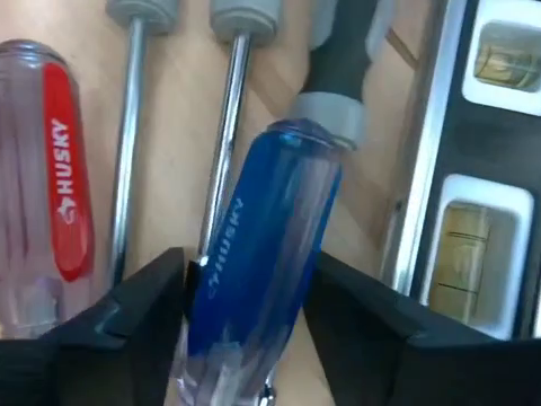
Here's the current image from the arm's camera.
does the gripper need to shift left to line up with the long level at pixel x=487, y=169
no
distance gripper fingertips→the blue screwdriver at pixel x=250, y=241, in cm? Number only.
3.5
